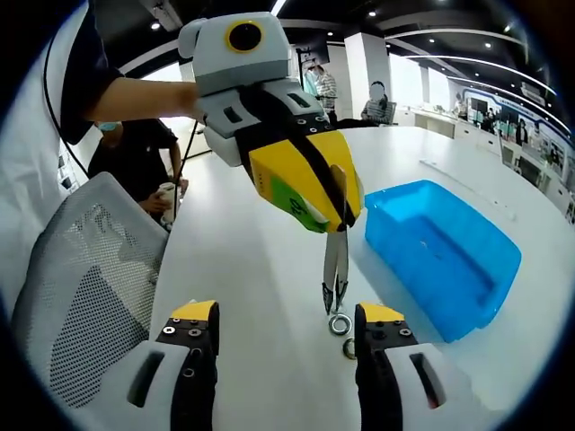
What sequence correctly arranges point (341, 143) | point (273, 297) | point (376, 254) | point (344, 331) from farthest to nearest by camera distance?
point (376, 254)
point (273, 297)
point (344, 331)
point (341, 143)

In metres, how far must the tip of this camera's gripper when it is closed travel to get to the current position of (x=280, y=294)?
0.043

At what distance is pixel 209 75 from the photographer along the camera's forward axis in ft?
0.319

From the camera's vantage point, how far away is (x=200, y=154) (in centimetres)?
364.3

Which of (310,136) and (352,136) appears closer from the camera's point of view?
(310,136)

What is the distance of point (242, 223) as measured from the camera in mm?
265

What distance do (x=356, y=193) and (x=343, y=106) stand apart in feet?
14.678

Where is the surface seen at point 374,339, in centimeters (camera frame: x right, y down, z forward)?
(3.5, 5.0, 6.2)

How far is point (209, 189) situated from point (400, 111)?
335.2 cm

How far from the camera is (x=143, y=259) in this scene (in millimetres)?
206

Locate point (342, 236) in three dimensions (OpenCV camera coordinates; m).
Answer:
(0.025, 0.007, 0.086)

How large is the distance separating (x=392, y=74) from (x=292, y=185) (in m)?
4.992

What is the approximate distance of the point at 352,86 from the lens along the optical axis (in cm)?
328.4

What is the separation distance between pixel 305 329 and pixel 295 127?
0.145 m

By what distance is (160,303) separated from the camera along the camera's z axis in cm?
16.0

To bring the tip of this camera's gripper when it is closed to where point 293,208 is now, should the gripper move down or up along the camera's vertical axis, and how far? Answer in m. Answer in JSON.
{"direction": "up", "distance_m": 0.067}

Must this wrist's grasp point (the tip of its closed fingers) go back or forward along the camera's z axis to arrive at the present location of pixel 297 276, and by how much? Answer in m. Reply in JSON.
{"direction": "forward", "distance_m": 0.055}

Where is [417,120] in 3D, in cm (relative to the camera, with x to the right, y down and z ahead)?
(200.3, -156.3, 216.9)

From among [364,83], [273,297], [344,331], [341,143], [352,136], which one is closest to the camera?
[341,143]

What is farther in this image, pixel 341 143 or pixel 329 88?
pixel 329 88

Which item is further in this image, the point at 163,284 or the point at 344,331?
the point at 163,284

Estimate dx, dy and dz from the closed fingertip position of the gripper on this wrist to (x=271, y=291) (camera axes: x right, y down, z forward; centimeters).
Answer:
(-2.0, 0.5, 4.4)

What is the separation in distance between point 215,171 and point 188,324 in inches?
18.99

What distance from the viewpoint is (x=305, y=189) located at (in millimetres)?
73

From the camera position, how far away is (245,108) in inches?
4.11

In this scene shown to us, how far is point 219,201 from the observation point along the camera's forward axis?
0.330 m

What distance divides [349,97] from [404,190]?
4.453m
